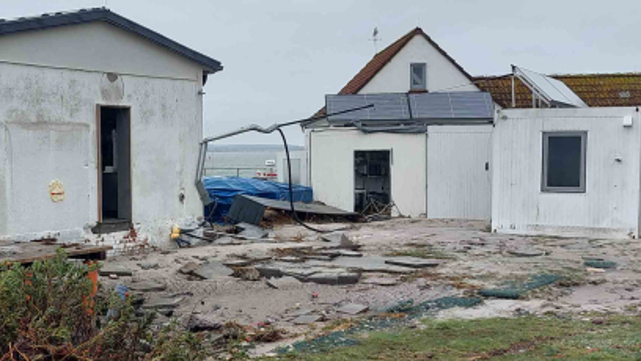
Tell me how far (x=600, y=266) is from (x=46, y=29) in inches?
358

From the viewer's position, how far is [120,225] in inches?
577

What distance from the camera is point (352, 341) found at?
7.84 metres

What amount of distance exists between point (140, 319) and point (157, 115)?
9.12 m

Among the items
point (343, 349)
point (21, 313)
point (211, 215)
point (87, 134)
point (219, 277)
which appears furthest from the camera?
point (211, 215)

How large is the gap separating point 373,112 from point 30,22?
536 inches

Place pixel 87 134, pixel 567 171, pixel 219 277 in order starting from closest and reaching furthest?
pixel 219 277 < pixel 87 134 < pixel 567 171

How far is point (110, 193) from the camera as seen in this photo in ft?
49.9

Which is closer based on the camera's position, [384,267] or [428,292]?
[428,292]

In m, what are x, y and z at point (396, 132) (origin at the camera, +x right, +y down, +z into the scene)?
(2.09, -1.32, 24.16)

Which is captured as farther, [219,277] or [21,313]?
[219,277]

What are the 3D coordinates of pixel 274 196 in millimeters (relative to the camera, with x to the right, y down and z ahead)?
(-1316, 467, 24532)

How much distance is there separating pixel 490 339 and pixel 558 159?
1092 centimetres

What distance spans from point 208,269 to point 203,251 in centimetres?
255

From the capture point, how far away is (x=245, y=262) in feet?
42.4

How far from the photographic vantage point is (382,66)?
31821 mm

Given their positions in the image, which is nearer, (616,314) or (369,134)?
(616,314)

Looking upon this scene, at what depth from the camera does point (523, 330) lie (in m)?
8.25

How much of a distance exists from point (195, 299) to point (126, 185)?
5.10 metres

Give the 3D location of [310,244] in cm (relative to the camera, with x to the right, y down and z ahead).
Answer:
(-19, 118, 1617)

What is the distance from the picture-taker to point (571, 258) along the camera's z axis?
46.6ft

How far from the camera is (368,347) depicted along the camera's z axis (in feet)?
24.5

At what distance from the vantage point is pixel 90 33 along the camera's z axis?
1399cm
